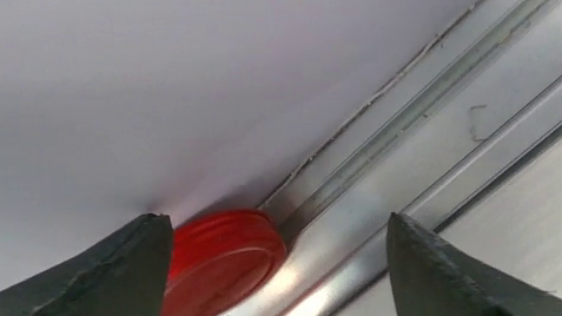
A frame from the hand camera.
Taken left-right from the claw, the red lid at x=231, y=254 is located 0.015 metres to the left.
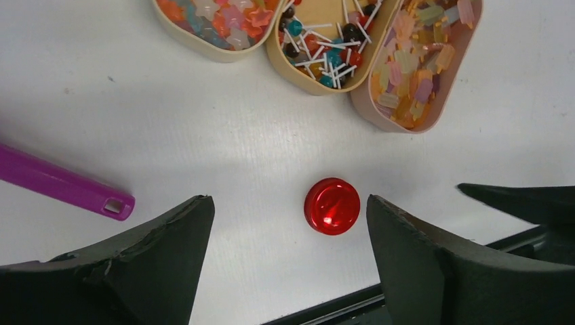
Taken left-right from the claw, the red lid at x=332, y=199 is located 0.046 metres to the right.
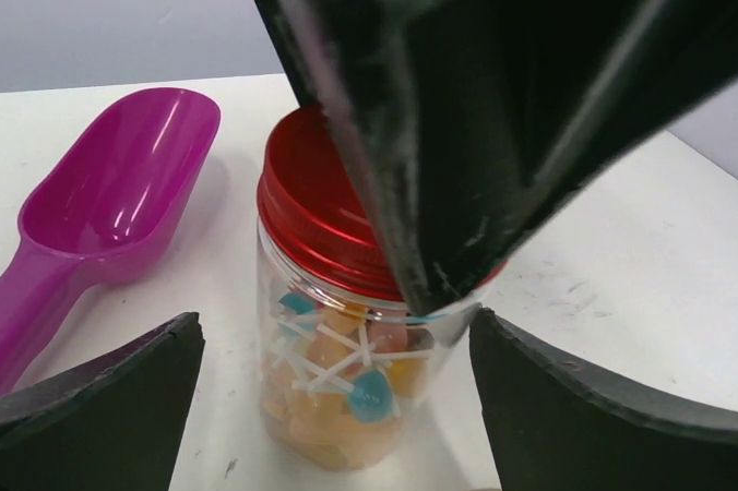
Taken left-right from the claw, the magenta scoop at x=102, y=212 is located 0.113 metres to the left.
